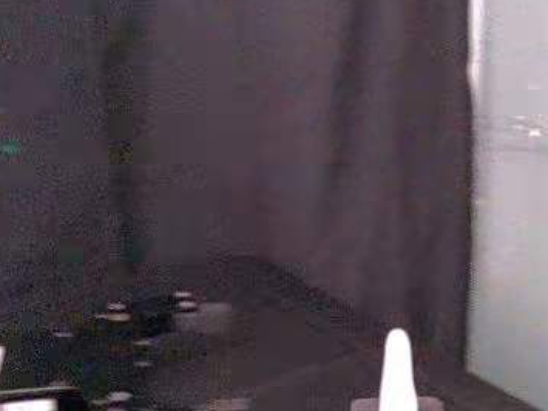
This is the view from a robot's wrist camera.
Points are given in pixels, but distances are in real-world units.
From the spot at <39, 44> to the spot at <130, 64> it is 0.101 meters.
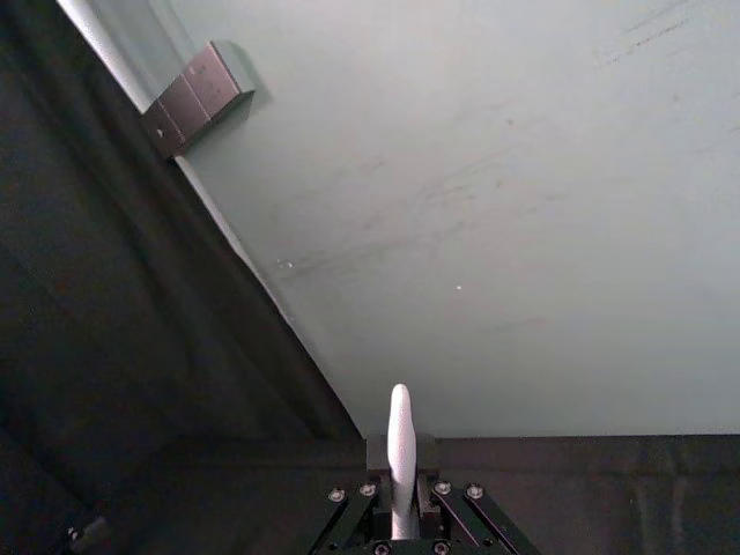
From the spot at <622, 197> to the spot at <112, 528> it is 0.890 meters.
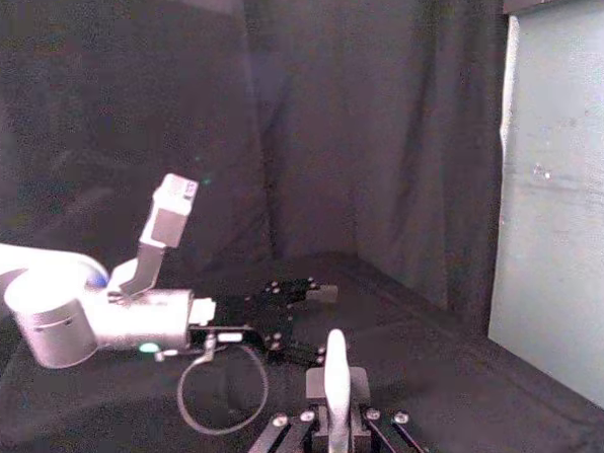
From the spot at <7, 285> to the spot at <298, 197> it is 0.574 meters.
